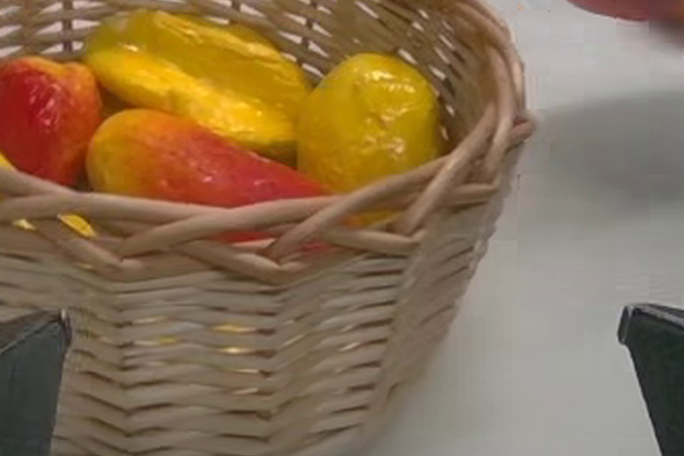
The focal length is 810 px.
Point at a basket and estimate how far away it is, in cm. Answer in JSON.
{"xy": [229, 364], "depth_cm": 19.5}
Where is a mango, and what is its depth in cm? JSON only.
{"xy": [216, 77], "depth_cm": 31.2}
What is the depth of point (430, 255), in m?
0.198
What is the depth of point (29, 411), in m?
0.088
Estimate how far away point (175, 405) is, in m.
0.206
